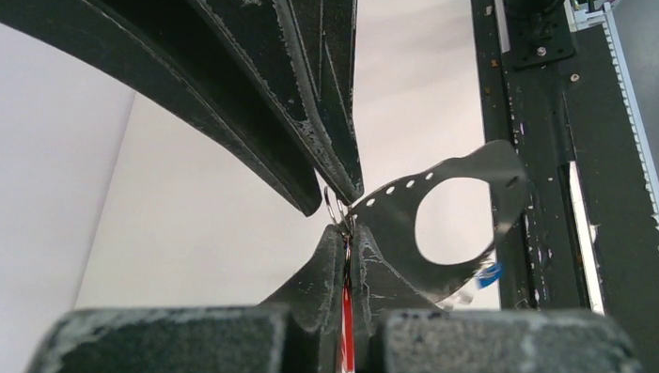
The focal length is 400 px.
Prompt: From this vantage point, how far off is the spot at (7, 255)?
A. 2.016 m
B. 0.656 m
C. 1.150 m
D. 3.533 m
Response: B

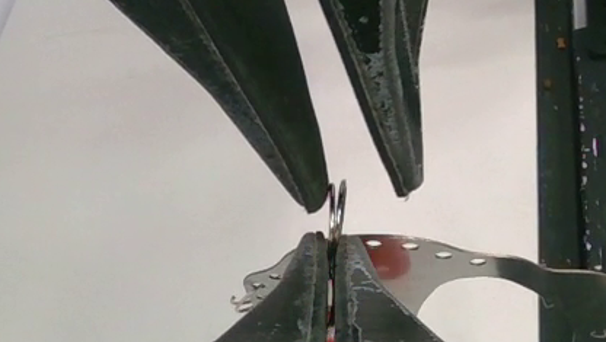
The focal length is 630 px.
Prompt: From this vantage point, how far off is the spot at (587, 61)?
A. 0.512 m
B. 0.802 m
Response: A

